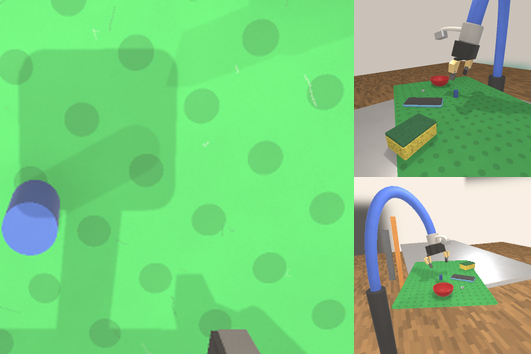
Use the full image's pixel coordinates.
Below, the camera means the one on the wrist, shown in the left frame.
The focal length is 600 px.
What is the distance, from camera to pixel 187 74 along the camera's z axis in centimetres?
22.3

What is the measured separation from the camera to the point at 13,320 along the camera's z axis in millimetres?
237

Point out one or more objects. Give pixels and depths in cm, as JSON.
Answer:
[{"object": "cap", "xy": [31, 217], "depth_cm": 19.7}]

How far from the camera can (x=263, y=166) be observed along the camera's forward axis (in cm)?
23.7

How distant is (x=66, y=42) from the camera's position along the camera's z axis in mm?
213
